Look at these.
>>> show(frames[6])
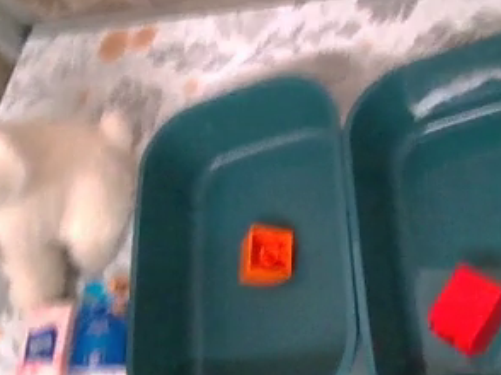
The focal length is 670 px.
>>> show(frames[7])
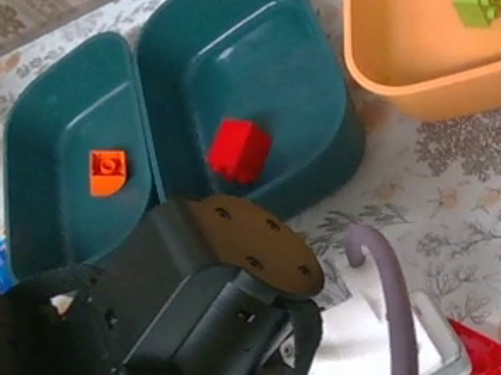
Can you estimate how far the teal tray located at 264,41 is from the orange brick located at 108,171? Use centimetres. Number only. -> 18.7
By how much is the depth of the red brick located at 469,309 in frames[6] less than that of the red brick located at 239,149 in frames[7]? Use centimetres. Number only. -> 13.5
